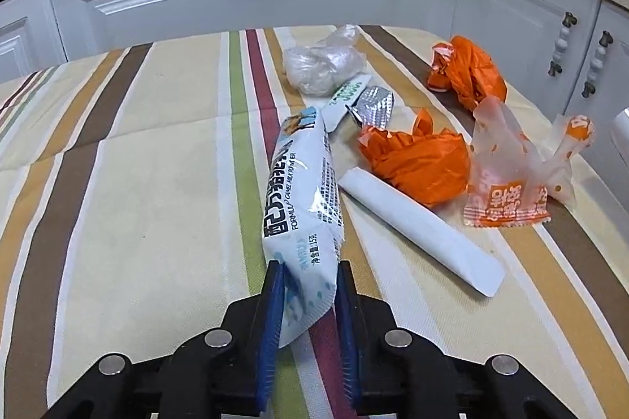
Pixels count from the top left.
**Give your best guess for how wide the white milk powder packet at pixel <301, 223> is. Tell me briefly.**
Around 33 mm, I'd say.

